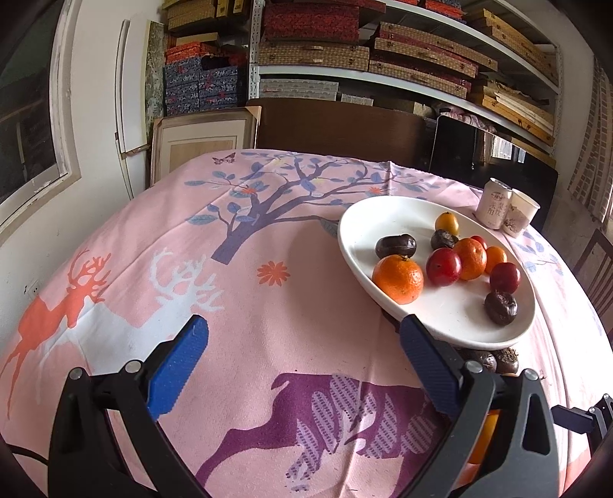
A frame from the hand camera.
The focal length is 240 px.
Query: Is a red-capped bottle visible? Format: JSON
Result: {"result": false}
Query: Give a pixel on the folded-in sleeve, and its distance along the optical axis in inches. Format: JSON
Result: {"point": null, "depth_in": null}
Query: Find a white oval plate. Give the pixel, then the depth in inches. Format: JSON
Result: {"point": [368, 215], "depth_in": 11}
